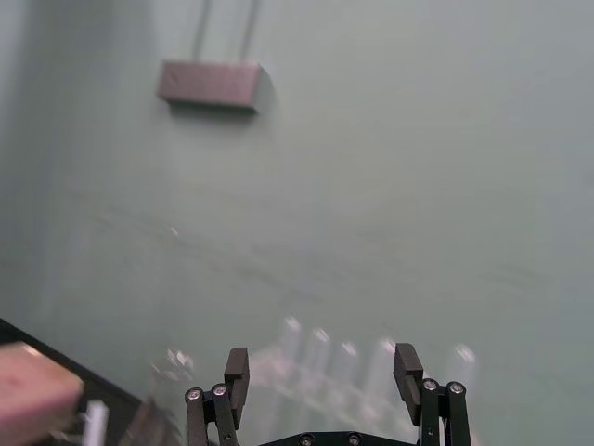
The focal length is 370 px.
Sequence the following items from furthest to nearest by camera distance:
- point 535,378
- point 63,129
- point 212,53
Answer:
point 63,129, point 212,53, point 535,378

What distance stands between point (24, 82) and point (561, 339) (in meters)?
1.49

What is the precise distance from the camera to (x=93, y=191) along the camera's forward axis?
0.95m

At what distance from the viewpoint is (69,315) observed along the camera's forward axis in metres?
0.96

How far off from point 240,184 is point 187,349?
1.244 feet

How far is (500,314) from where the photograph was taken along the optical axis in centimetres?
57.3

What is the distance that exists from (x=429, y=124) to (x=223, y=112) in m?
0.44

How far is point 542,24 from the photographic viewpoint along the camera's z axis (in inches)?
22.69

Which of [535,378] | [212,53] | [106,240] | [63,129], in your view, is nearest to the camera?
[535,378]

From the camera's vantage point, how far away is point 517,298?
1.857ft

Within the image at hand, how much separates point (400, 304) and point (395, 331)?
0.05 meters

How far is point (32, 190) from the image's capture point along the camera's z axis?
1051mm

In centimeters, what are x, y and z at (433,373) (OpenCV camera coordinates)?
(22.2, 24.0, 60.5)

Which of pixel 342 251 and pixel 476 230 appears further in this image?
pixel 342 251

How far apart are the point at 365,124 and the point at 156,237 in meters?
0.54

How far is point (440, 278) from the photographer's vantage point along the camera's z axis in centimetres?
61.2

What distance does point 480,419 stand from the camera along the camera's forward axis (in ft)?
1.88

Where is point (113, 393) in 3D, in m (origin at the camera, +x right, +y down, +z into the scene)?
(-0.259, 0.227, 0.501)

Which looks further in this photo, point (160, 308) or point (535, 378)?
point (160, 308)

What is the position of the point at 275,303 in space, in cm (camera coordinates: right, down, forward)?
(-5.1, 14.7, 72.6)

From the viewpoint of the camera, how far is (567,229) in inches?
21.50

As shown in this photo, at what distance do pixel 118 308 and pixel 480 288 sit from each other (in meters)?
0.80

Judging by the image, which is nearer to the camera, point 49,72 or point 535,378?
point 535,378
